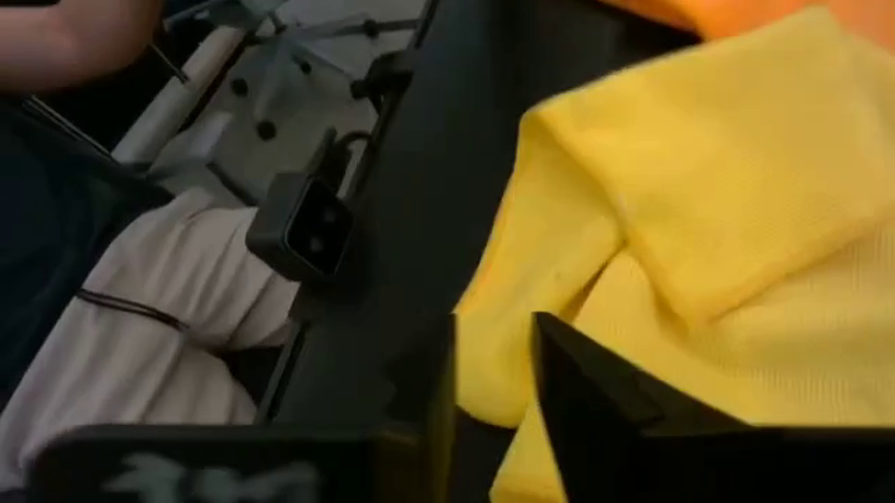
the cloth located at <694, 235> left/right of gripper: Right
shift to point the gripper at the orange towel located at <725, 25>: 14 cm right and 9 cm up
